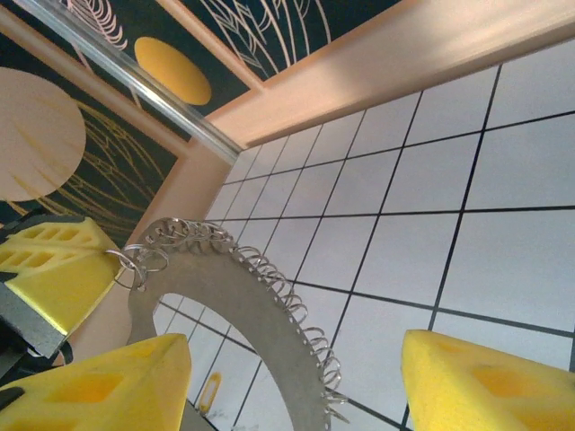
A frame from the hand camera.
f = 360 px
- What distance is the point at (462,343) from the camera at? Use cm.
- 8.0 centimetres
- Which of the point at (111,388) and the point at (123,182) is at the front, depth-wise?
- The point at (111,388)
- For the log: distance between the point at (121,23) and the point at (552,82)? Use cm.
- 70.5 centimetres
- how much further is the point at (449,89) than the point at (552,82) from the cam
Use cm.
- 10.2 centimetres
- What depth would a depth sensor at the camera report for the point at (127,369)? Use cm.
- 7.1 centimetres
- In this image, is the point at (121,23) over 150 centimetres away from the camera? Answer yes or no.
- No
